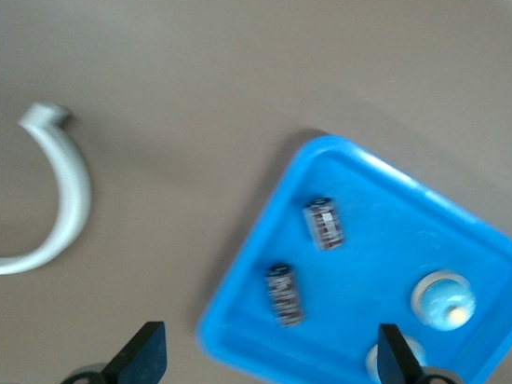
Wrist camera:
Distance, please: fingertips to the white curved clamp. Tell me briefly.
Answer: Roughly 28.2 centimeters.
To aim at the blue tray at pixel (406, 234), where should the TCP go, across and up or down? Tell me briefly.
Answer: About 13.2 centimeters to the right and 1.1 centimeters up.
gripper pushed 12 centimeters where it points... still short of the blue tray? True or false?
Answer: True.
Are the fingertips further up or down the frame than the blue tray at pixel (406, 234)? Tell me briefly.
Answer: The fingertips are further down in the frame.
